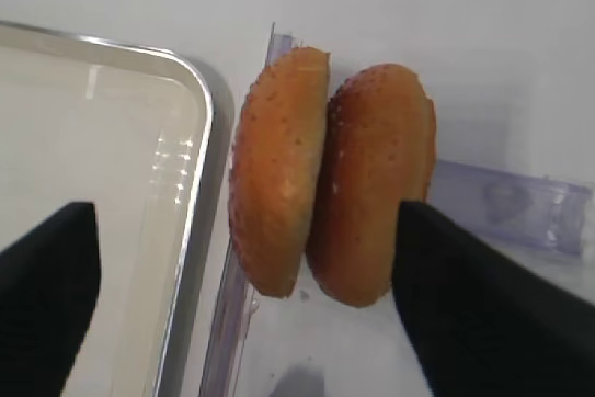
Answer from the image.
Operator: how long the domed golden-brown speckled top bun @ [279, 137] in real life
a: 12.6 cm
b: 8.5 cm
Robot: b
